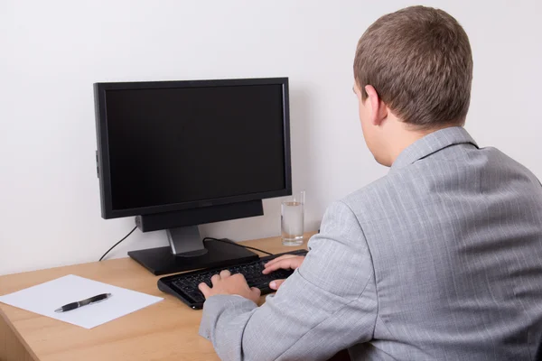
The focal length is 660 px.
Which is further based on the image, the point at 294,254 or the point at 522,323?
the point at 294,254

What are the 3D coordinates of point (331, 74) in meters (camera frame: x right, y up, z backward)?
(0.20, 0.35, -2.18)

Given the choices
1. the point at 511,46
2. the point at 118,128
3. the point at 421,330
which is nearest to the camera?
the point at 421,330

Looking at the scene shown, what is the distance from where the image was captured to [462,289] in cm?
105

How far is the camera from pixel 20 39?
5.45 ft

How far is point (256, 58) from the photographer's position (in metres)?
2.03

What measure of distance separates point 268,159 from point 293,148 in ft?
0.72

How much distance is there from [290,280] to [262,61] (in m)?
1.07

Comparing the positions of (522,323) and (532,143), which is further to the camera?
(532,143)

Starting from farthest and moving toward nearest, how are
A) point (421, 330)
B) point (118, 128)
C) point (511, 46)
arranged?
point (511, 46), point (118, 128), point (421, 330)

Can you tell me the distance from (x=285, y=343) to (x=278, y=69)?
46.0 inches

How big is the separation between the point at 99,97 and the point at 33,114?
0.70 ft

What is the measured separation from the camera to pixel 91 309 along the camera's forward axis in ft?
4.83

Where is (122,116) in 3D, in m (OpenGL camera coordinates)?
(-0.38, 0.16, -1.66)

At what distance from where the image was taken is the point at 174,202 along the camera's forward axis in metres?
1.78

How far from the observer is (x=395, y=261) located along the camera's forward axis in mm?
1014

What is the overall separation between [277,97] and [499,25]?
1.06 meters

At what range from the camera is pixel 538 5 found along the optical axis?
99.7 inches

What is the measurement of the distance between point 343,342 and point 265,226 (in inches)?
42.2

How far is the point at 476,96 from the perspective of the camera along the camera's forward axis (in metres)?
2.49

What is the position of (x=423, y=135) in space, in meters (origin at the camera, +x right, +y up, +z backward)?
(0.27, 0.08, -1.18)

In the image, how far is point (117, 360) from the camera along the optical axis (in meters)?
1.23

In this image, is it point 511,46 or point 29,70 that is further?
point 511,46
